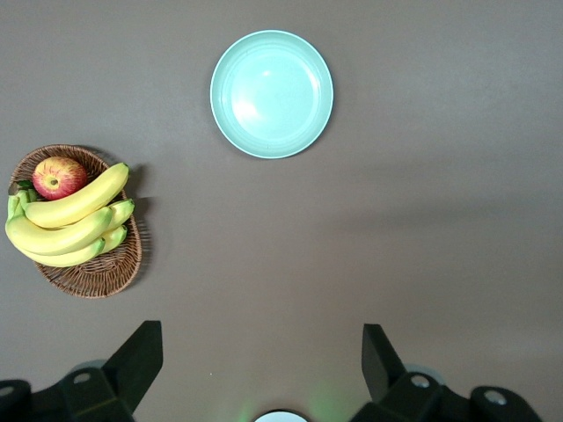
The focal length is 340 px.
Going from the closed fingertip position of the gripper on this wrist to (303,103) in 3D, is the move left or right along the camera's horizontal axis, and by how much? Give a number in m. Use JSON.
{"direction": "right", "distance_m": 0.043}

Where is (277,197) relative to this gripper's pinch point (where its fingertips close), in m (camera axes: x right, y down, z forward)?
(-0.002, -0.093, 0.444)

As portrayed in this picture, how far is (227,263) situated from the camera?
2.087 feet

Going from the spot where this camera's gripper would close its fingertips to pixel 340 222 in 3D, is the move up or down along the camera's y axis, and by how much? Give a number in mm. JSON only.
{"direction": "up", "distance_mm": 48}

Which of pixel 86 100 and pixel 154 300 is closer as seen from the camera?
pixel 86 100

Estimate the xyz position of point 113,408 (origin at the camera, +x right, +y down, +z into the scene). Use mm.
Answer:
(-43, 49, 86)

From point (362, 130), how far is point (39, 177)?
1.735ft

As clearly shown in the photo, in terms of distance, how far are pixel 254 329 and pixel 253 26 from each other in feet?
1.776

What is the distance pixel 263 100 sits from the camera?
1.867 ft

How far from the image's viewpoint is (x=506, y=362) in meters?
0.677

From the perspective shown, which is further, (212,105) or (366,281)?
(366,281)

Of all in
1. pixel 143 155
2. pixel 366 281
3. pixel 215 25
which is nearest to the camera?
pixel 215 25

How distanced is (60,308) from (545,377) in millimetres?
976

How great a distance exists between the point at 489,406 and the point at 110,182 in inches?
22.36

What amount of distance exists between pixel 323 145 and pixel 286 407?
537mm

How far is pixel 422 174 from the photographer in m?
0.598

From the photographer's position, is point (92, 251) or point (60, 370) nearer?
point (92, 251)

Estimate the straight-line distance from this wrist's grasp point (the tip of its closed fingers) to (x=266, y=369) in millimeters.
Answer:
579

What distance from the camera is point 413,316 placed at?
2.156 ft

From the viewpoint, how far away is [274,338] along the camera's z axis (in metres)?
0.670

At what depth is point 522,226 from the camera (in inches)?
24.31

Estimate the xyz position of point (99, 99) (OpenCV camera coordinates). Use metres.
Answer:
(-0.312, -0.195, 0.573)

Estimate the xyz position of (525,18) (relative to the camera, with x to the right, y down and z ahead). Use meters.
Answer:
(0.387, -0.314, 0.543)

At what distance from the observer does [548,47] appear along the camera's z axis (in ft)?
1.810

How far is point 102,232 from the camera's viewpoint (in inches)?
21.64

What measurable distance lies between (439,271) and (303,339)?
0.291 metres

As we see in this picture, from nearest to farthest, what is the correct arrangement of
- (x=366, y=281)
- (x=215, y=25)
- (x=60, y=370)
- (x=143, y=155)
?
(x=215, y=25) → (x=143, y=155) → (x=366, y=281) → (x=60, y=370)
